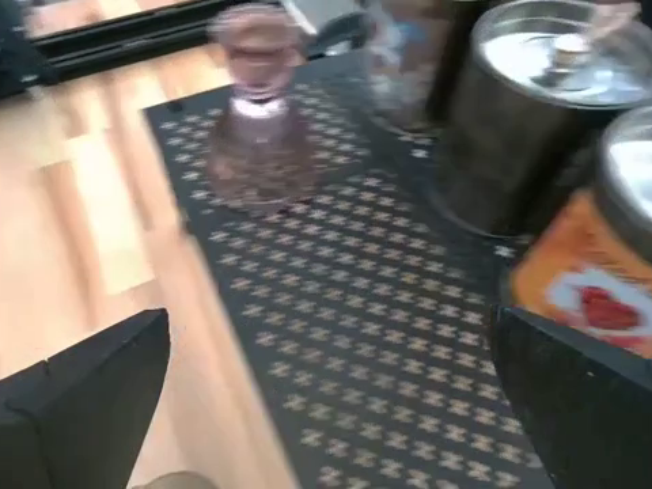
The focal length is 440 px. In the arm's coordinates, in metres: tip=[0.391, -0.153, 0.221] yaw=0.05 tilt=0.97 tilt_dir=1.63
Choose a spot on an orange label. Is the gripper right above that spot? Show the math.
Orange label: at (601, 291)
Spot straight below the gripper: (316, 420)
Gap right in the image ≈ 0.105 m
Gap up in the image ≈ 0.034 m
Image right, in the arm's axes = (cos(yaw), sin(yaw)) = (cos(0.05), sin(0.05)) = (0.999, 0.050)
Image up, in the arm's axes = (-sin(yaw), cos(yaw)) = (-0.050, 0.999)
Move = gap right * image right + gap up * image up = 0.105 * (0.999, 0.050) + 0.034 * (-0.050, 0.999) = (0.103, 0.039) m
New position = tip + move = (0.391, -0.153) + (0.103, 0.039) = (0.494, -0.114) m
Length of the move = sqrt(0.103^2 + 0.039^2) = 0.110 m
Lined up (within 0.02 m)? 0.110 >= 0.02, so no
